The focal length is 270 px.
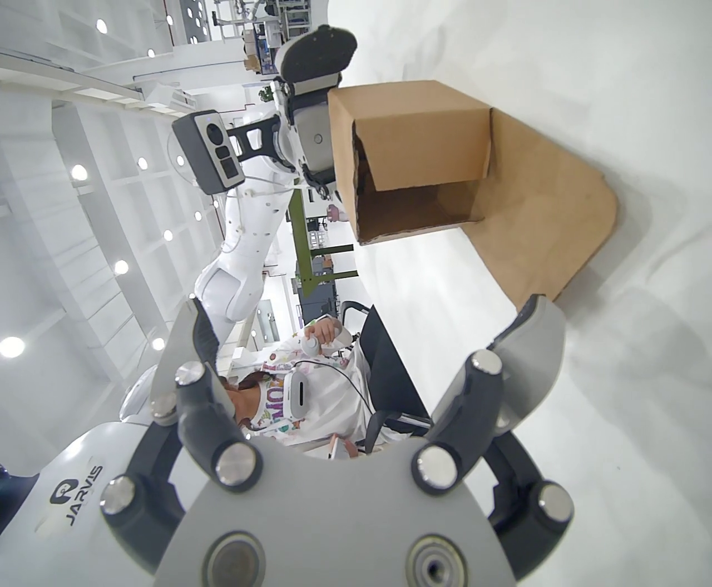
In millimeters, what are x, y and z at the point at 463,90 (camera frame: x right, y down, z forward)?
(72, -120, 162)

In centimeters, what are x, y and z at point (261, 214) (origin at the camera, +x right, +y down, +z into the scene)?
(-13.8, -10.0, 41.2)

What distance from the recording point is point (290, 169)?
0.327 meters

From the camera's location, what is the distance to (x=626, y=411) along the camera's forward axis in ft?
0.312

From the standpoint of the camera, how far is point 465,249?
19.8 cm

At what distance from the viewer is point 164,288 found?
215.91 inches

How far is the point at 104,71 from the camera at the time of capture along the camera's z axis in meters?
4.202

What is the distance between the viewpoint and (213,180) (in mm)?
237

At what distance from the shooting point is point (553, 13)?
0.093m

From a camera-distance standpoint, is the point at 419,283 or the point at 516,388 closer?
the point at 516,388

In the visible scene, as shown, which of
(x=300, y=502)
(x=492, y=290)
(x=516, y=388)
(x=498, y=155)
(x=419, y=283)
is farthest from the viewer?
(x=419, y=283)

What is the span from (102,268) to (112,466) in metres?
5.634

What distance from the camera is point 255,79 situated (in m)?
5.218

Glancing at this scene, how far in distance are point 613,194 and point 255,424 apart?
1070 millimetres

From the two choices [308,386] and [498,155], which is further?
[308,386]

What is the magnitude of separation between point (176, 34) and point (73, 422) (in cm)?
744.9

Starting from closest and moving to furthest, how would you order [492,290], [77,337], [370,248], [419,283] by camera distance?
[492,290]
[419,283]
[370,248]
[77,337]

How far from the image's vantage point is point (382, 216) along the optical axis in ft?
0.585

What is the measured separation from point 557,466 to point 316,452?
0.855 metres

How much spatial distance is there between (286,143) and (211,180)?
87 millimetres

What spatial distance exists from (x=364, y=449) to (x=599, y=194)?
91.2 centimetres

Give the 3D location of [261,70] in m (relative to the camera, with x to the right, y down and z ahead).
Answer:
(-1.722, -4.048, 4.971)

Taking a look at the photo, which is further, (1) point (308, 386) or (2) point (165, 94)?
(2) point (165, 94)
